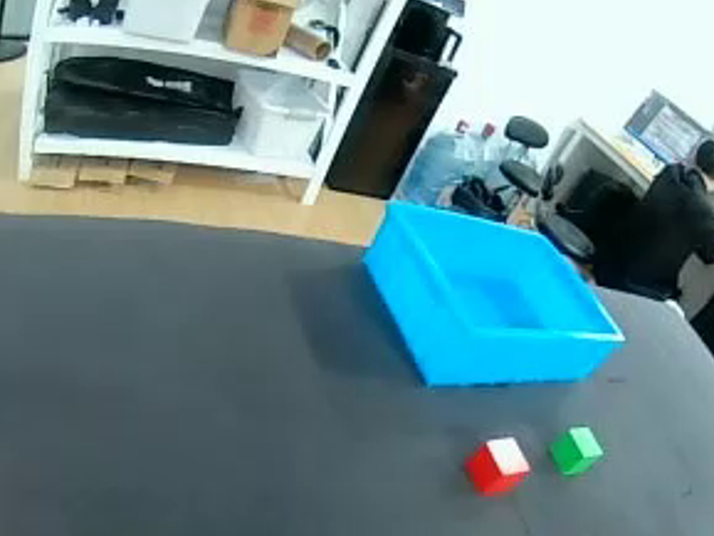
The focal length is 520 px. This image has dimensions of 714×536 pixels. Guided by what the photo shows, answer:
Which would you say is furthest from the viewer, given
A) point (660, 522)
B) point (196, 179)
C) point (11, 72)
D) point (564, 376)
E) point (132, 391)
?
point (11, 72)

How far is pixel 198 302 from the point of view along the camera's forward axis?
1.261 feet

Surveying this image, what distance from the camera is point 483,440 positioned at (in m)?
0.385

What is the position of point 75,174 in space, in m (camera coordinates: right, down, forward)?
(-0.950, -0.362, 1.584)

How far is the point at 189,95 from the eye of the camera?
172.5 centimetres

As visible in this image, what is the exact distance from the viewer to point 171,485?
0.260 m

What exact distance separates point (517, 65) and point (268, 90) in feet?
3.995

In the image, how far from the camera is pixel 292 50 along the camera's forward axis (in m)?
1.726

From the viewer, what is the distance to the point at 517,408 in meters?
0.434

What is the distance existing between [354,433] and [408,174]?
2133 millimetres

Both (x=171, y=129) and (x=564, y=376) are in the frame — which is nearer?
(x=564, y=376)

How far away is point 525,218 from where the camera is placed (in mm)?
2771

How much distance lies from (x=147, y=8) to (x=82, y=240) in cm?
129.6

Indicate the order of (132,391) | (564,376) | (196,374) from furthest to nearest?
(564,376) > (196,374) > (132,391)

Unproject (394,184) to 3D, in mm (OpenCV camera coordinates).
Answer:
(163, -378, 2303)

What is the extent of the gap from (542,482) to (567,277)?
25.0 cm

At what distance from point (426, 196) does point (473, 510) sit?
2.130 meters

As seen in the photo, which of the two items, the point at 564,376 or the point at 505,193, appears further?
the point at 505,193

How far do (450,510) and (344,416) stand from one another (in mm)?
99

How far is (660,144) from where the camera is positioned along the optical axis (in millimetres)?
2646

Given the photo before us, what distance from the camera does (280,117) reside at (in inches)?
70.62

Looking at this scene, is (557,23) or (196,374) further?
(557,23)

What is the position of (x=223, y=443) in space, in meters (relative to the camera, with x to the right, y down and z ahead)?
(-0.082, 0.105, 0.296)
